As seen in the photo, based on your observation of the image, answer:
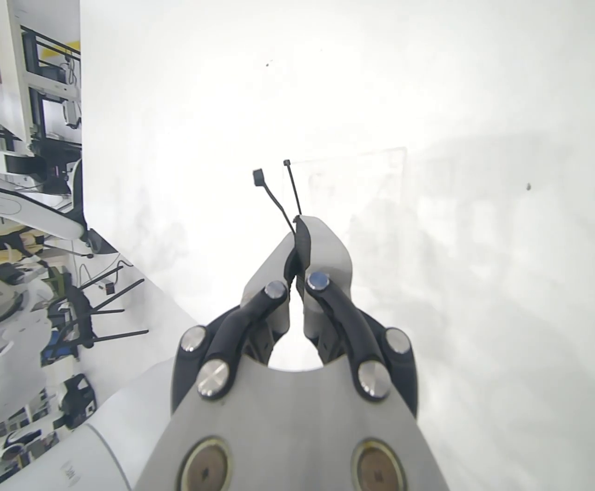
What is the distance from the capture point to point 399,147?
0.164 metres

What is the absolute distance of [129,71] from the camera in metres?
0.350

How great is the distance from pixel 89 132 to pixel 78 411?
16.524ft

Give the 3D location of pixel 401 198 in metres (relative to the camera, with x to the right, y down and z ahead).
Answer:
(0.081, -0.029, 0.167)

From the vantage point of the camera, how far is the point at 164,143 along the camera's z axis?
327mm

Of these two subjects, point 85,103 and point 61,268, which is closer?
point 85,103

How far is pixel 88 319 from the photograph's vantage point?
5.557ft

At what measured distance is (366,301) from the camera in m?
0.190

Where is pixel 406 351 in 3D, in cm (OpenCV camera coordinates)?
(3.3, 3.7, 6.7)

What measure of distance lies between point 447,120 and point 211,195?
26.5 centimetres

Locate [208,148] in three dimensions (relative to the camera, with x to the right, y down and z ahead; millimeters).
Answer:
(-124, -116, 277)

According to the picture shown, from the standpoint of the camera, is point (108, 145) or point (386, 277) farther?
point (108, 145)

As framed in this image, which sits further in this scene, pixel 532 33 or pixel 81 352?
pixel 81 352

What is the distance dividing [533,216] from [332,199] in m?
0.134

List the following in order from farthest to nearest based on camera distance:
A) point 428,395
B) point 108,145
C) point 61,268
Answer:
point 61,268, point 108,145, point 428,395

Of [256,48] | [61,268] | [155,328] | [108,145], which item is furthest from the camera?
[61,268]

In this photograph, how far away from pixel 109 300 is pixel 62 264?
1921 millimetres

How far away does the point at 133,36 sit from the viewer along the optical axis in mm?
333

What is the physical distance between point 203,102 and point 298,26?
148mm

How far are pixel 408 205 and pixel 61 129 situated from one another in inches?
115.98

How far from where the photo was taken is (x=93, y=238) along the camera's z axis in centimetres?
144.7

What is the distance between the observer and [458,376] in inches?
6.27

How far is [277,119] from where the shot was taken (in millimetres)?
217
